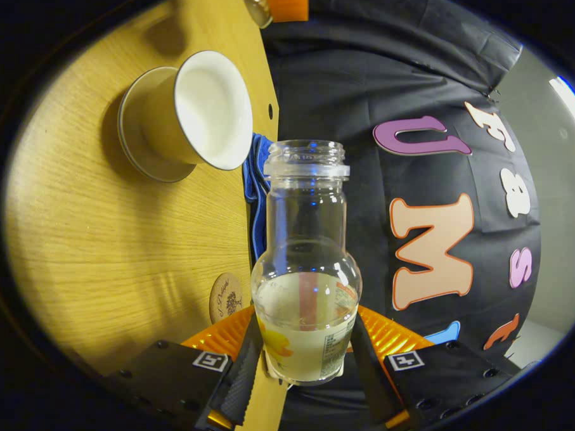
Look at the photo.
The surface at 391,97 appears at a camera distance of 57.2 centimeters.
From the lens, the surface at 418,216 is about 50.0 centimeters away.
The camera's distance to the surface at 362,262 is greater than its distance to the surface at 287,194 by 42.9 centimeters.
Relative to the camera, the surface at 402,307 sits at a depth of 46.6 centimeters.
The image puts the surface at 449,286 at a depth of 44.1 centimeters.
